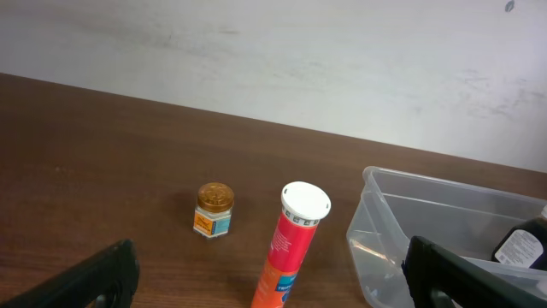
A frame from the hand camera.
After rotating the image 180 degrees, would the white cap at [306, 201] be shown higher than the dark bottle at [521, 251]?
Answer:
no
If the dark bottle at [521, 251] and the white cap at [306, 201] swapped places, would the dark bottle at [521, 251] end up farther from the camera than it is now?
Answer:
no
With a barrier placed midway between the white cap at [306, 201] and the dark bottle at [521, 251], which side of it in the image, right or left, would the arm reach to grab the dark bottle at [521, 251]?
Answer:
right
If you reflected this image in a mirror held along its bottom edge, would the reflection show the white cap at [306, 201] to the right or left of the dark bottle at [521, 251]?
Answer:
left
